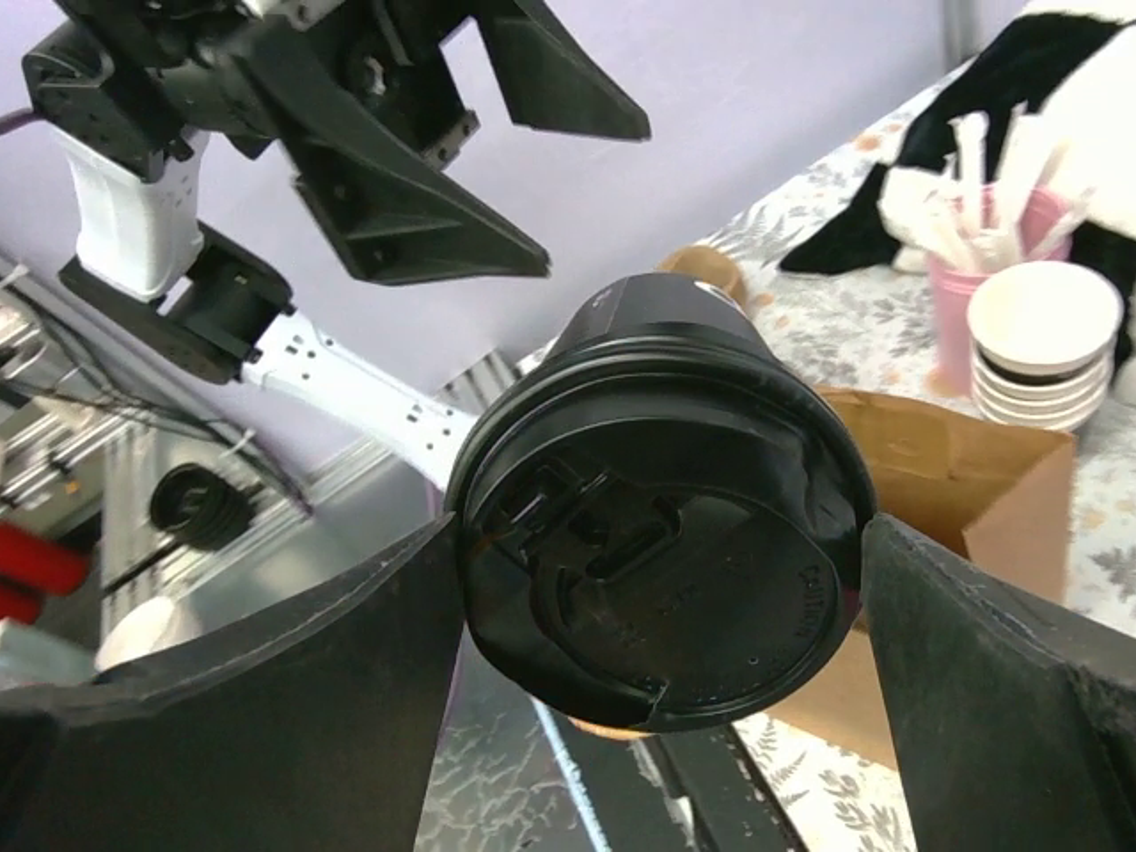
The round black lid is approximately 8 cm in width.
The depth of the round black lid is 13 cm.
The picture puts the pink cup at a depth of 60 cm.
